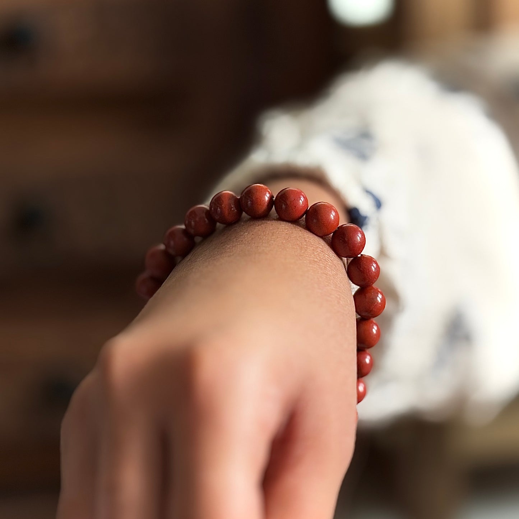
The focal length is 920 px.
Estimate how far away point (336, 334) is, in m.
0.19
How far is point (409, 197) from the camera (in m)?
0.26
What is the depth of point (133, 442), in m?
0.17
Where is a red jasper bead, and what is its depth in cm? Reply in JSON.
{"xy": [321, 219], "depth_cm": 21.8}
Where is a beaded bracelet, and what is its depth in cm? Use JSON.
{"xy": [285, 213], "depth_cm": 21.9}
